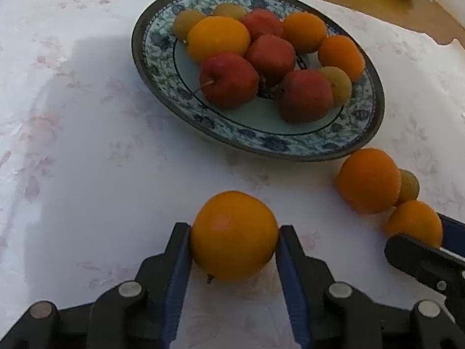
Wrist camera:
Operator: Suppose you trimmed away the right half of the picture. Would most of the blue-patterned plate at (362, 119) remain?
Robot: No.
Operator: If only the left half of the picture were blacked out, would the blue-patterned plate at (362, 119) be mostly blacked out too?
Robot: No.
